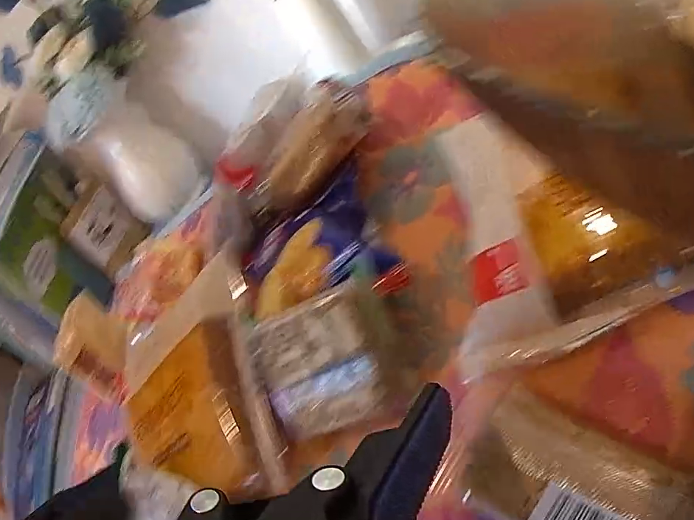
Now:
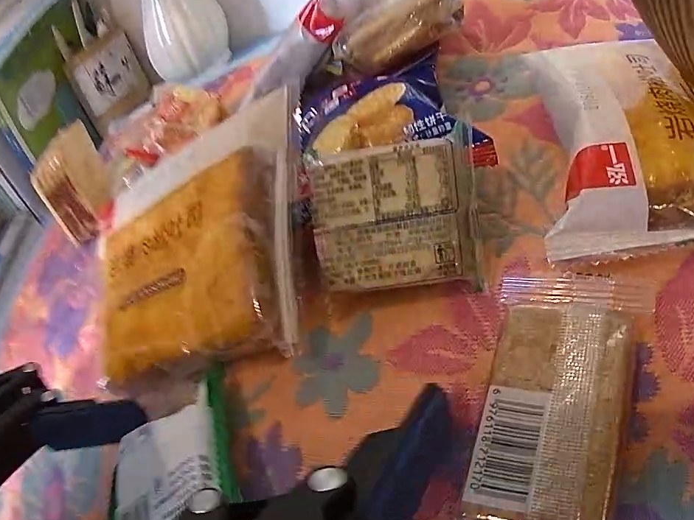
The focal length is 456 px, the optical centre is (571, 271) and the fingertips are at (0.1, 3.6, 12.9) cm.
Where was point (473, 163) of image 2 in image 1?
[386, 292]
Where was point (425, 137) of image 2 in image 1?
[339, 278]
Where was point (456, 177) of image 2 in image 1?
[367, 318]
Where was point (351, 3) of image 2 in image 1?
[255, 149]
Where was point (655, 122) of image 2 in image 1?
[546, 202]
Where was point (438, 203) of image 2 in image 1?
[358, 347]
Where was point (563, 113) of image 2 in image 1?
[464, 209]
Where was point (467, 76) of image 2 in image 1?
[396, 171]
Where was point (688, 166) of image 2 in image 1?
[585, 244]
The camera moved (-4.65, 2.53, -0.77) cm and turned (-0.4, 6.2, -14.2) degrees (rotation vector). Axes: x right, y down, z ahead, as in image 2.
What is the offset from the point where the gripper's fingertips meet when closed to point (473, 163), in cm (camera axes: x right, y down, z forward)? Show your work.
Match in image 1: (386, 292)
Lens distortion: small
Without the rotation = (386, 292) rotated by (0.4, -6.2, 14.2) degrees = (327, 235)
Disparity in x = 327 - 473 = -146 px
Pixels from centre = 327 - 571 = -244 px
Depth = (focal length * move right - pixels from centre * move ahead) / disparity = (456 * (-4.65) - (-244) * (-0.77)) / (-146) = (-2120.4 - 187.88) / (-146) = -2308.28 / (-146) = 15.8 cm
Right of the camera: about -3.6 cm
Down from the camera: about -3.9 cm
From the fingertips = (right, down, depth) - fingertips = (-3.6, -3.9, 15.8) - (0.1, 3.6, 12.9) = (-3.7, -7.5, 2.9) cm
Between the fingers? no
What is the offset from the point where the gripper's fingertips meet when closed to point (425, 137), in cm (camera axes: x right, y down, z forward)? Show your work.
Match in image 1: (339, 278)
Lens distortion: too large to triangulate
Estimated depth: about 15.5 cm
Right of the camera: about -5.3 cm
Down from the camera: about -4.9 cm
From the fingertips = (right, down, depth) - fingertips = (-5.3, -4.9, 15.5) - (0.1, 3.6, 12.9) = (-5.4, -8.5, 2.6) cm
Between the fingers? no
